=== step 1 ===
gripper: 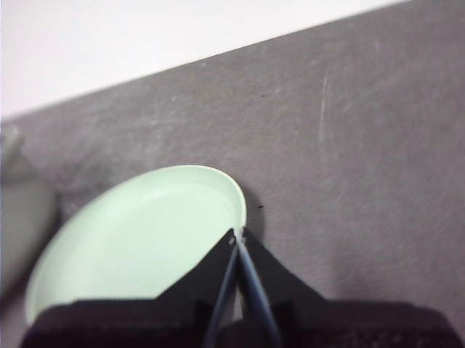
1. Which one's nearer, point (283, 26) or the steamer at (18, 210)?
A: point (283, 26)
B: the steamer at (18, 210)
B: the steamer at (18, 210)
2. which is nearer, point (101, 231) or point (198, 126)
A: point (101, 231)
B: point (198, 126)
A: point (101, 231)
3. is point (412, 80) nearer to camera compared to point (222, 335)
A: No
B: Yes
A: No
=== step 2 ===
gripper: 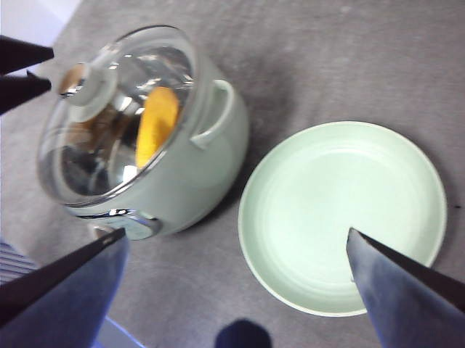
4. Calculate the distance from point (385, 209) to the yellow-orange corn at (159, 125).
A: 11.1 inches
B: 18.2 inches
A: 11.1 inches
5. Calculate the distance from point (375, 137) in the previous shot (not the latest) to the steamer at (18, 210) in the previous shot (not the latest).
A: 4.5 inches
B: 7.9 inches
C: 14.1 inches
C: 14.1 inches
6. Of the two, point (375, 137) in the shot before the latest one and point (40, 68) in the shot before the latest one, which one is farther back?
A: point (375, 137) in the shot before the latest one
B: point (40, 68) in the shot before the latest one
B: point (40, 68) in the shot before the latest one
